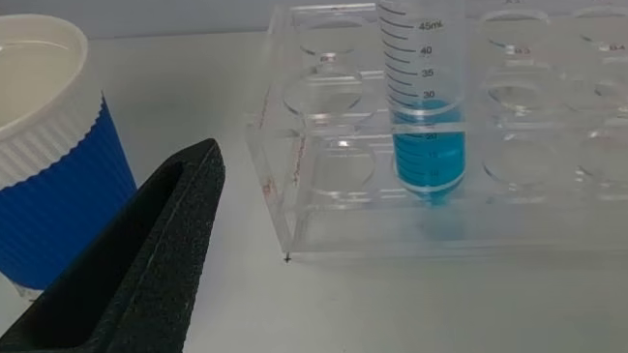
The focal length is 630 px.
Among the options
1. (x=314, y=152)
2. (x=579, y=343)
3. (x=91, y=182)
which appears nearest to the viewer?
(x=579, y=343)

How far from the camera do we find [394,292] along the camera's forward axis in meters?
0.265

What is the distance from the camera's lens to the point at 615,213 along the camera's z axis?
26.6 cm

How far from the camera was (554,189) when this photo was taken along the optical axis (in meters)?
0.279

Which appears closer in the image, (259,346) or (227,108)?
(259,346)

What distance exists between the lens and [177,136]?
372 mm

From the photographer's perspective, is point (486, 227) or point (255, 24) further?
point (255, 24)

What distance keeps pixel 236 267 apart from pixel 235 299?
1.8 centimetres

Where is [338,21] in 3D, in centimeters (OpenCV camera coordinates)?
(1.6, -9.6, 38.8)

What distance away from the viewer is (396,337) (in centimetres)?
24.9

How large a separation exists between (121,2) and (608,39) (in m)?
0.304

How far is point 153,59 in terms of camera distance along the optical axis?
432 mm

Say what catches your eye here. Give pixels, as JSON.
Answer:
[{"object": "blue tube", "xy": [424, 113]}]

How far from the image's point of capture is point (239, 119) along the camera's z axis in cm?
37.6

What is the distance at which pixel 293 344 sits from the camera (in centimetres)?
25.6

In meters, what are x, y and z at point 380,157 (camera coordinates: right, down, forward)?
(0.034, -0.010, 0.308)

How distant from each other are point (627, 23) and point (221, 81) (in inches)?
9.88

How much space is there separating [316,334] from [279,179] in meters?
0.078
